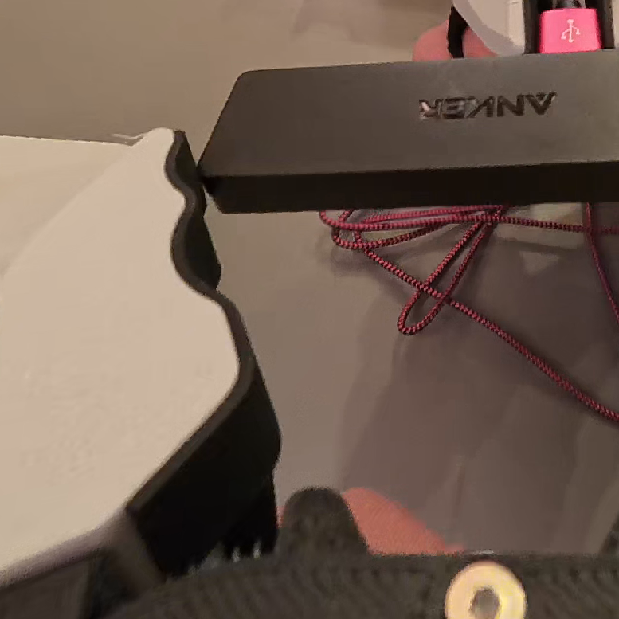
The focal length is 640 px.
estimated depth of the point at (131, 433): 0.077 metres
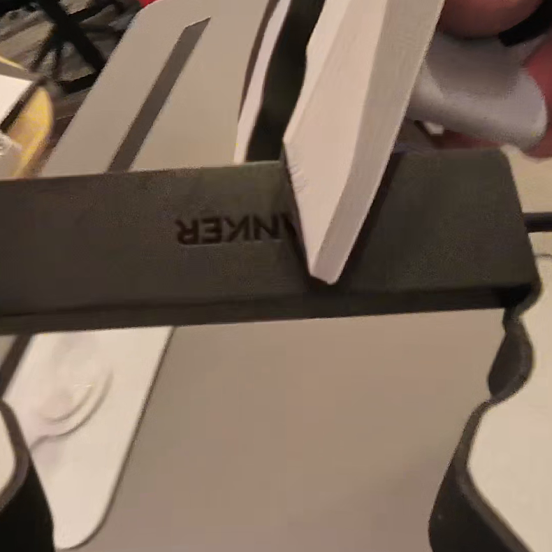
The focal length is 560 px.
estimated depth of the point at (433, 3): 0.106 metres
